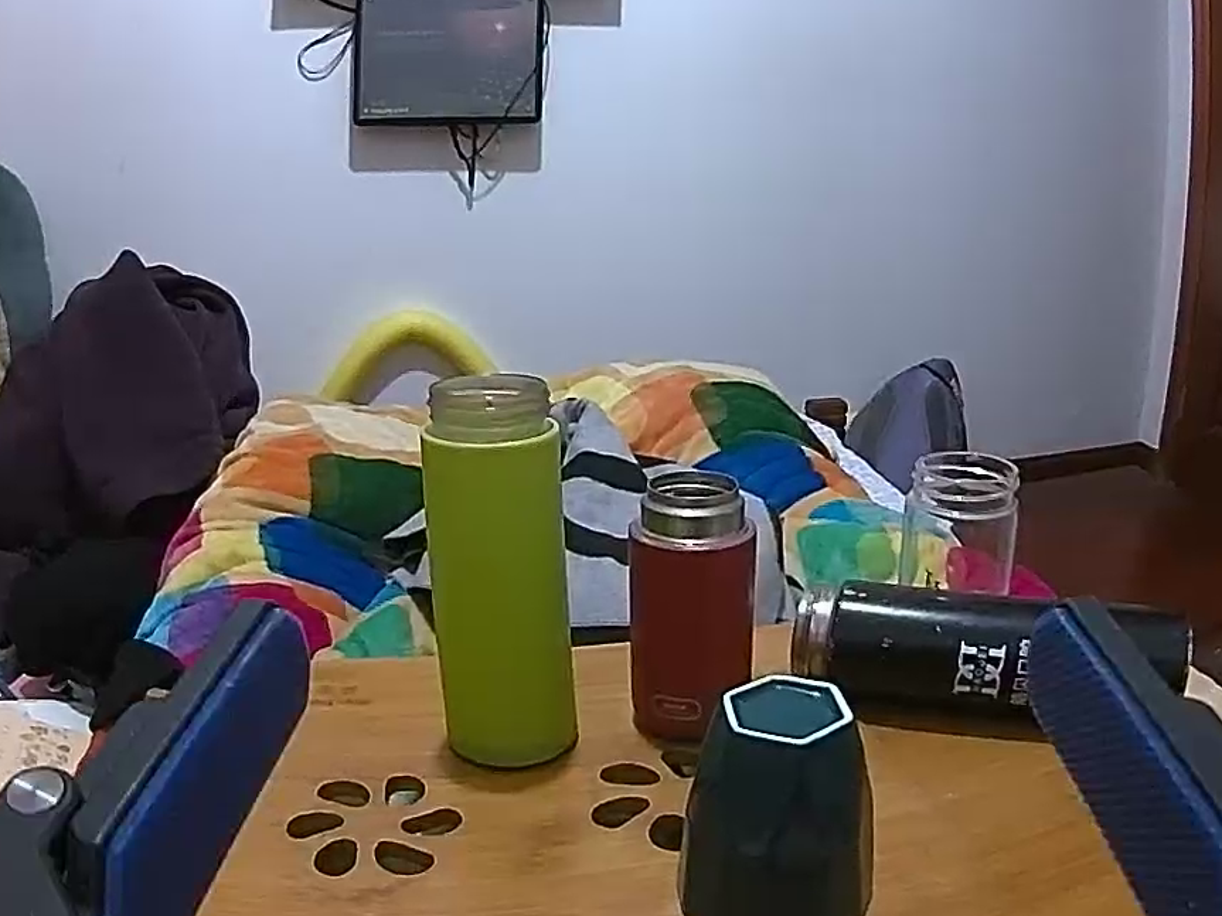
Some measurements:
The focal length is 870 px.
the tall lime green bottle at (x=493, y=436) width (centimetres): 6.0
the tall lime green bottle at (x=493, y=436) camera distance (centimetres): 35.6
